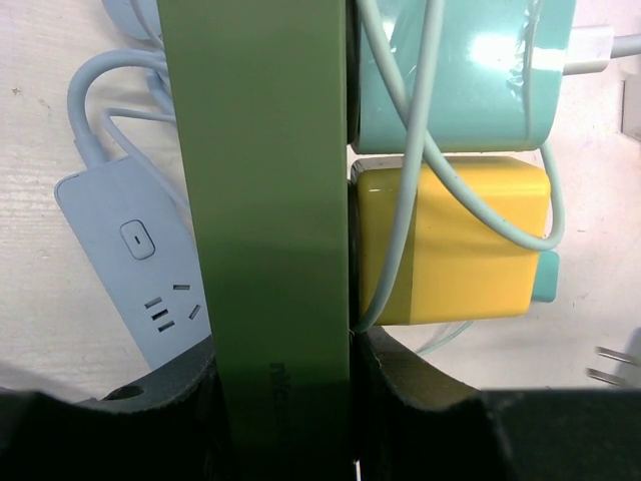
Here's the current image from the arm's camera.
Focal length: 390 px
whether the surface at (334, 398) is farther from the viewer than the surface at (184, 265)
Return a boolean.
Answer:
False
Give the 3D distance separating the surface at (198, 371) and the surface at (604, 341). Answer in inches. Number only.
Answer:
15.4
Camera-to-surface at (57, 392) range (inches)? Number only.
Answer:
7.3
